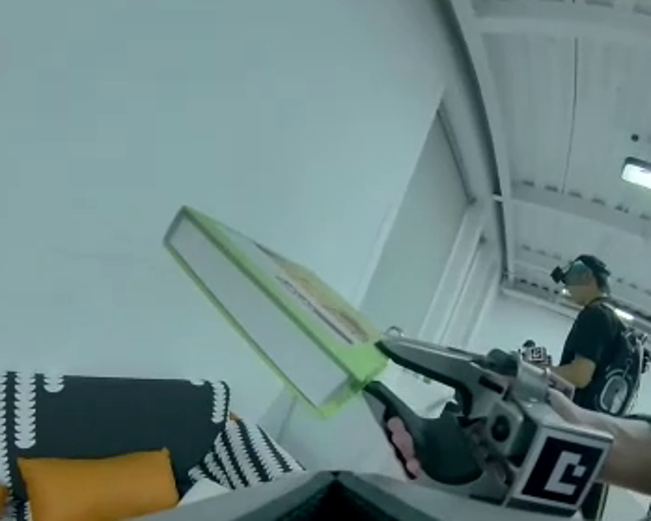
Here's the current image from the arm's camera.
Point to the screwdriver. not in frame
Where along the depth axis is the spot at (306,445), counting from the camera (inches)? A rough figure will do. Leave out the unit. 35
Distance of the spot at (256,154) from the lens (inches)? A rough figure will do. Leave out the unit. 25
